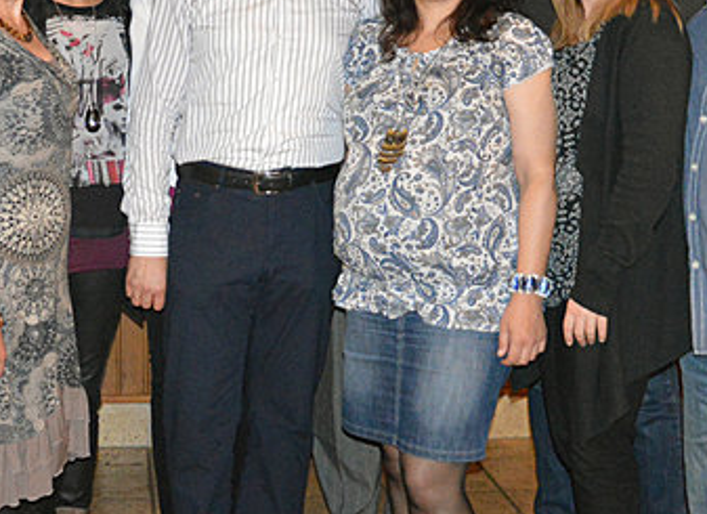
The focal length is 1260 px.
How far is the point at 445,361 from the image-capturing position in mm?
2607

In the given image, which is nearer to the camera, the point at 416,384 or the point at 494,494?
the point at 416,384

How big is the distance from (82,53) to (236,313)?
724mm

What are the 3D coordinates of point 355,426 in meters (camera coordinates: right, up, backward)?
(0.00, -0.37, -2.76)

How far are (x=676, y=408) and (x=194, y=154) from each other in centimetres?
136

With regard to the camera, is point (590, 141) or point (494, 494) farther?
point (494, 494)

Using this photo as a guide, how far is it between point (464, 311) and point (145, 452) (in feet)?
8.12

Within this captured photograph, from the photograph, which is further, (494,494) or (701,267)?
(494,494)

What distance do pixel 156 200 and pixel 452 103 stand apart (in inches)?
28.8

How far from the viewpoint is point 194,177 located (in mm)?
2837

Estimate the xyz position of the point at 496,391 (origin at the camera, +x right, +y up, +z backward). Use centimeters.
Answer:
(30, -28, -268)

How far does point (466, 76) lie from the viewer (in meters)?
2.55

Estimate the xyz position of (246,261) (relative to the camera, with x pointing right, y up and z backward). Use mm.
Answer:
(-237, -9, -2785)

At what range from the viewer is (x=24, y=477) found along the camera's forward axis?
2599 mm

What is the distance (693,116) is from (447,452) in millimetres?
842

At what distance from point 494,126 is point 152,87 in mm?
806

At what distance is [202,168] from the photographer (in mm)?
2822

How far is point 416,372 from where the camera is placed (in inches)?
104

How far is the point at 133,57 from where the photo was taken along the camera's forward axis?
3010 mm

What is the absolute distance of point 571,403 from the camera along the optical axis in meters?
2.68

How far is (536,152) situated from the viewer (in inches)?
101
